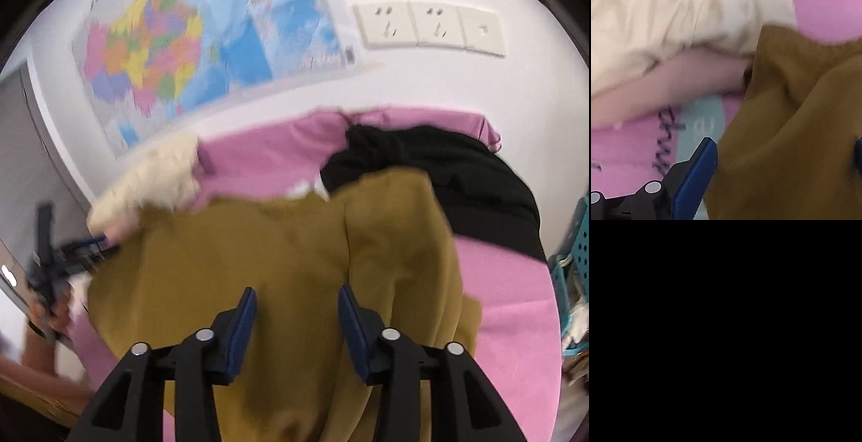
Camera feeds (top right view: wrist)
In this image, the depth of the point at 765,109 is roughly 0.164 m.
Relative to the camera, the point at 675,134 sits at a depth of 0.231 m.
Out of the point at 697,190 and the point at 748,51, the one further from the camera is the point at 748,51.
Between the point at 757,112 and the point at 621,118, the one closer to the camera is the point at 757,112.
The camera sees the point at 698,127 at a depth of 0.228 m.
